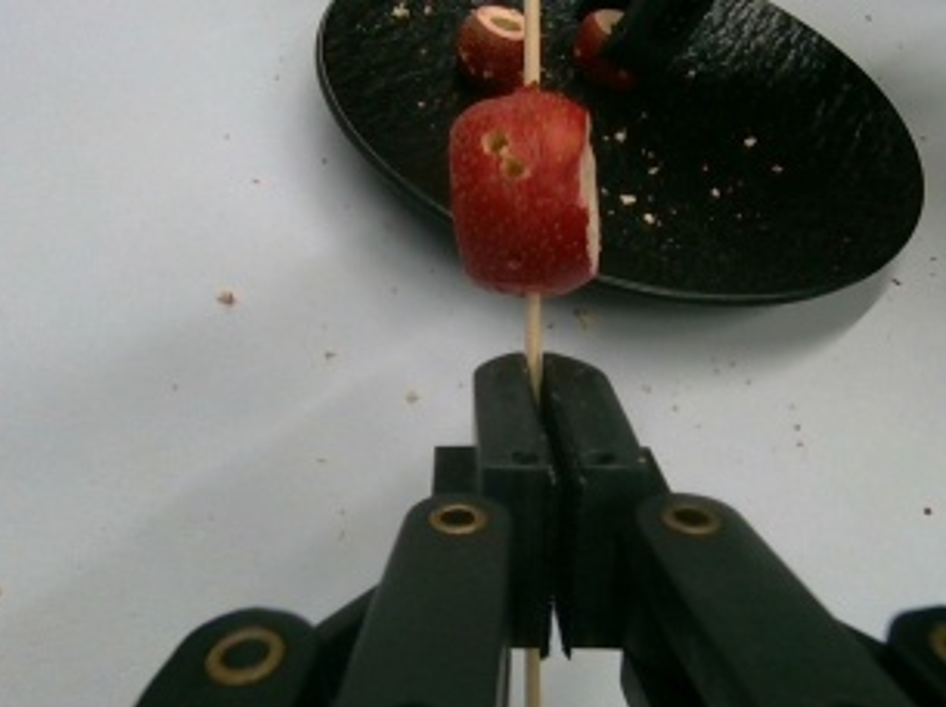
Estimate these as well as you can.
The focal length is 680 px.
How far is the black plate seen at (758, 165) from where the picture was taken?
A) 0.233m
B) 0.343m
A

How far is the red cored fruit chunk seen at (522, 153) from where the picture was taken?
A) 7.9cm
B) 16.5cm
A

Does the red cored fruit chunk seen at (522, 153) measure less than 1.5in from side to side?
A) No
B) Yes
B

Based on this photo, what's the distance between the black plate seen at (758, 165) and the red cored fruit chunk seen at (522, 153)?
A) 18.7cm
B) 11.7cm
A

